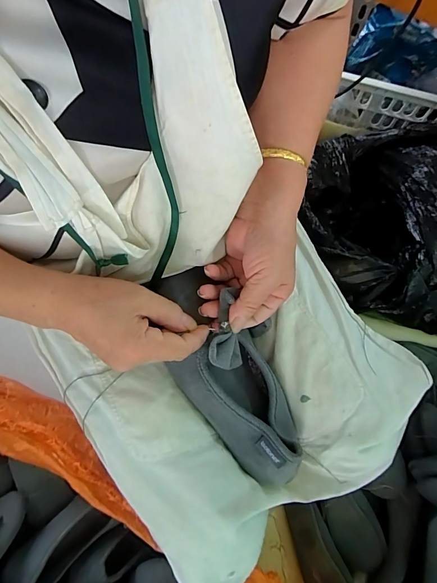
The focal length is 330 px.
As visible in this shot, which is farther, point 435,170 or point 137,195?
point 435,170

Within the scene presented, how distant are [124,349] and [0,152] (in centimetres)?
15.5

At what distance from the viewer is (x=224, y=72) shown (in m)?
0.181

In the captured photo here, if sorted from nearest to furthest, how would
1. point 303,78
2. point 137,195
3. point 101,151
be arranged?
point 101,151 < point 137,195 < point 303,78

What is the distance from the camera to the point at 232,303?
0.989 feet

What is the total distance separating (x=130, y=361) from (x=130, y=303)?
0.155 feet

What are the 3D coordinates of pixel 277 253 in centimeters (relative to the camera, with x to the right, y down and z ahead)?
(5.1, -3.3, 28.4)

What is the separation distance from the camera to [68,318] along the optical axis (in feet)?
0.868

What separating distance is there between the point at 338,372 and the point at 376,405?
0.046m

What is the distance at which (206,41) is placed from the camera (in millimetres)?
165

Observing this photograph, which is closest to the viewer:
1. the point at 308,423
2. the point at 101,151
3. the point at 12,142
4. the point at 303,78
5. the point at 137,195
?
the point at 12,142

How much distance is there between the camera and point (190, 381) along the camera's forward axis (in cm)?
33.0

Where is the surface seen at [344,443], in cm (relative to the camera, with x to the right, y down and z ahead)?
(12.4, 15.1, 32.5)

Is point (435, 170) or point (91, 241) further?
point (435, 170)

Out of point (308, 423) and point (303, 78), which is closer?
point (303, 78)

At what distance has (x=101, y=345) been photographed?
0.265 meters

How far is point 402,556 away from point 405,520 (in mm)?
60

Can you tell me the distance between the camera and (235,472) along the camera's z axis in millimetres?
328

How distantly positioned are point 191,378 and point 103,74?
25.7 cm

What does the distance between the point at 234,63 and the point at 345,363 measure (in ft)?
0.933

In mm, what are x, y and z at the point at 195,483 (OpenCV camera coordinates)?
(-21, 181, 309)

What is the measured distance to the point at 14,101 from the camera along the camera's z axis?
159 mm

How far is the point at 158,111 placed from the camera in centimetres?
18.7
